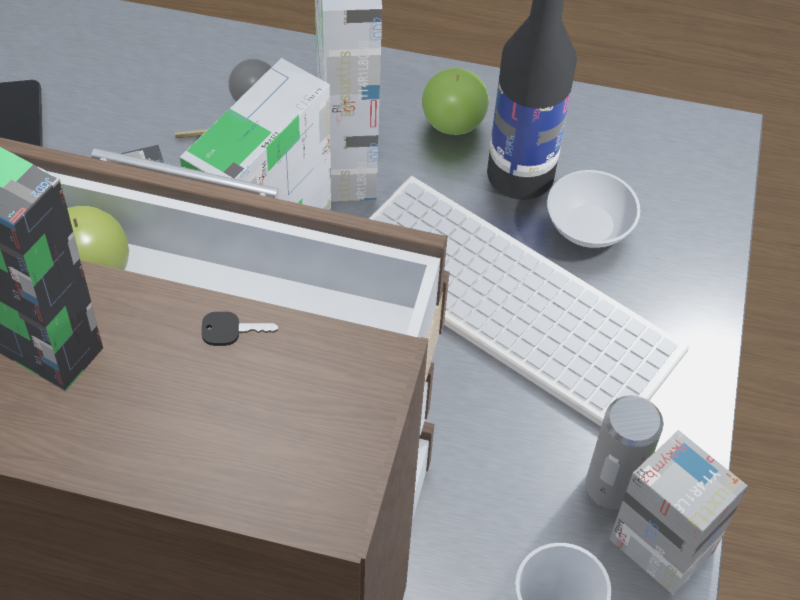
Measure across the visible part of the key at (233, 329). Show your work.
Real size ≈ 5.1 cm
Edges: (202, 329), (277, 329)
Apparent size = 277 - 202 = 75 px
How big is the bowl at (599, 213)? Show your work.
Real size ≈ 9.3 cm
Edges: (562, 177), (623, 237)
Apparent size = √((623 - 562)² + (237 - 177)²) = 86 px
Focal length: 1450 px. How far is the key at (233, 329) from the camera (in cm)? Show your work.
Distance from the camera = focal length · real size / apparent size = 1450 · 5.1 / 75 = 98.6 cm
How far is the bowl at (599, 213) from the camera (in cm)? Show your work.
Distance from the camera = focal length · real size / apparent size = 1450 · 9.3 / 86 = 156.8 cm
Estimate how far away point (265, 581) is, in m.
0.958
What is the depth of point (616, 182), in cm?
157.9
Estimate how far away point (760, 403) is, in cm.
226.5
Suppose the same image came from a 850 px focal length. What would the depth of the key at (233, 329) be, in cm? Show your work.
Distance from the camera = focal length · real size / apparent size = 850 · 5.1 / 75 = 57.8 cm
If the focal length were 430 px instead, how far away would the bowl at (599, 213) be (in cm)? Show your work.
Distance from the camera = focal length · real size / apparent size = 430 · 9.3 / 86 = 46.5 cm
